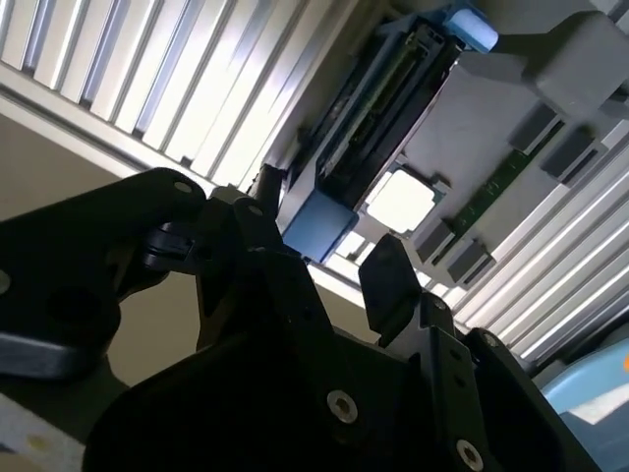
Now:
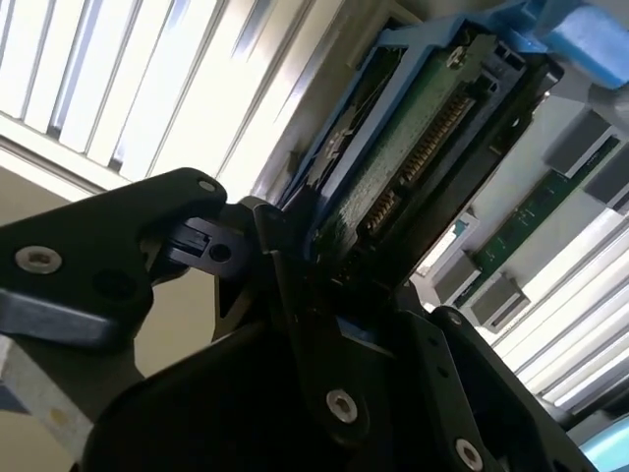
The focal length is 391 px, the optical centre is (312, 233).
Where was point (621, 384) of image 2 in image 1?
[573, 338]
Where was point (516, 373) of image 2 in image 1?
[486, 328]
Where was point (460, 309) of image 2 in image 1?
[437, 267]
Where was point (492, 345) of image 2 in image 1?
[465, 303]
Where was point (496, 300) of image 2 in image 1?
[468, 260]
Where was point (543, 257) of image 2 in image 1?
[507, 224]
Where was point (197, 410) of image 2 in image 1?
on the gripper
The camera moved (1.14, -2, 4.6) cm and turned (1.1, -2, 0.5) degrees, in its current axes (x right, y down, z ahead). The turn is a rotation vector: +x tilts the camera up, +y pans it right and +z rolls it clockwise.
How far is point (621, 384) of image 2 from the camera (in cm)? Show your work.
In image 1: (573, 338)
Lens distortion: small
With the camera's turn undone = (573, 338) rotated by (-1.1, 2, -0.5) degrees = (596, 346)
Disparity in y = 346 − 384 = -38 px
Pixels from centre = 346 − 233 = 113 px
Depth = (focal length × move down − pixels from centre × move ahead) / disparity = (391 × (-2) − 113 × 4.6) / (-38) = (-782 − 519.8) / (-38) = -1301.8 / (-38) = 34.3 cm
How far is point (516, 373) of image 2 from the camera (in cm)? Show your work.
In image 1: (486, 328)
Lens distortion: small
With the camera's turn undone = (486, 328) rotated by (-1.1, 2, -0.5) degrees = (504, 336)
Disparity in y = 336 − 373 = -37 px
Pixels from centre = 336 − 233 = 103 px
Depth = (focal length × move down − pixels from centre × move ahead) / disparity = (391 × (-2) − 103 × 4.6) / (-37) = (-782 − 473.8) / (-37) = -1255.8 / (-37) = 33.9 cm
